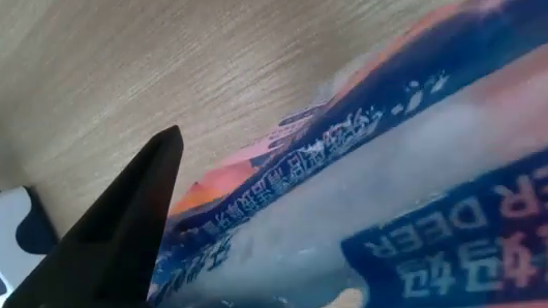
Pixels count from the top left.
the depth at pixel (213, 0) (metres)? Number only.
0.23
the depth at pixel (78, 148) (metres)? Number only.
0.31
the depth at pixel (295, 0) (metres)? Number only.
0.20
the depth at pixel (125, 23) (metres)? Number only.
0.26
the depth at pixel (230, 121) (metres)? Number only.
0.24
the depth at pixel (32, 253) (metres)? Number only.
0.35
